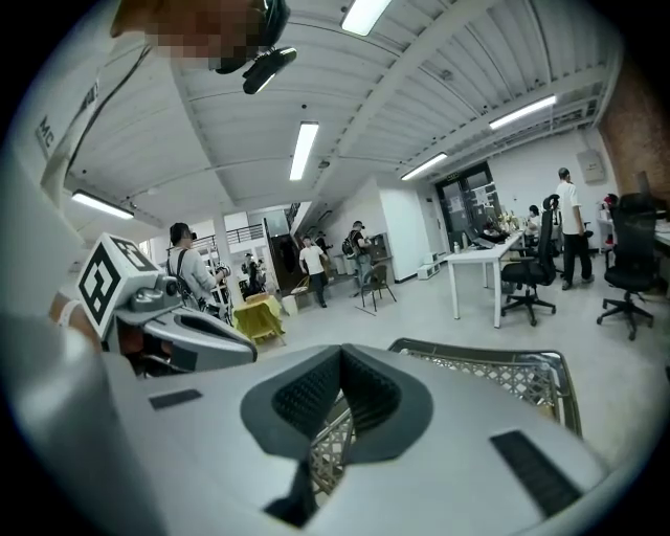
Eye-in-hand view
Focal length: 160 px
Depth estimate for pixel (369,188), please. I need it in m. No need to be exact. 3.9 m
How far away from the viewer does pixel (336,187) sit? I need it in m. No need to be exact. 4.1 m
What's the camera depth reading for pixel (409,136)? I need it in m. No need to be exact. 2.3 m
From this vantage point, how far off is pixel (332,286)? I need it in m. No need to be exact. 4.2 m
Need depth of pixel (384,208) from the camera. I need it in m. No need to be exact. 3.7 m
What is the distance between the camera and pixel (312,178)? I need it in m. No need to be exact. 3.3 m
